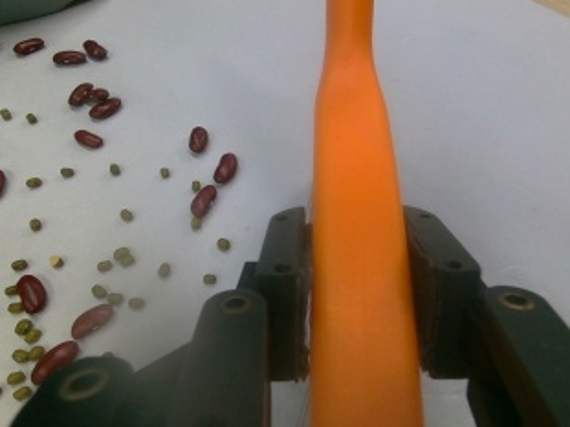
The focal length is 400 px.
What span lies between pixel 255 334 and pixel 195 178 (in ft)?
0.435

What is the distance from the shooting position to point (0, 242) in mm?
168

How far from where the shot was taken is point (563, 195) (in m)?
0.179

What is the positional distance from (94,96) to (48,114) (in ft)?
0.079

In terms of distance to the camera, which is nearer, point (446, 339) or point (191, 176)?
point (446, 339)

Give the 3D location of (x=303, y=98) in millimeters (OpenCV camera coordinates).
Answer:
(10, -61, 211)

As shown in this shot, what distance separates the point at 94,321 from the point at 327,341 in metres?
0.109

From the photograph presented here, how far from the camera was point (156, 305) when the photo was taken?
154mm

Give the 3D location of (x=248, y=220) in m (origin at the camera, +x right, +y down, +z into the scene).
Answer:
(-0.015, 0.003, 0.172)

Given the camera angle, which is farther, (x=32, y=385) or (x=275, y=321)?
(x=32, y=385)

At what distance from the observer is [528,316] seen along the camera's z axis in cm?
6.0

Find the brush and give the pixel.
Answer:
[358, 226]

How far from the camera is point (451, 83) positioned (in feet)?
0.715

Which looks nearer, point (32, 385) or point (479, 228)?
point (32, 385)

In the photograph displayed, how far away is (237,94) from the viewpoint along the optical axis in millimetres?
213

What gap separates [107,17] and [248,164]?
0.470 ft

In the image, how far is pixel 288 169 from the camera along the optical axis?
0.187 m

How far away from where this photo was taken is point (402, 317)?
0.245ft
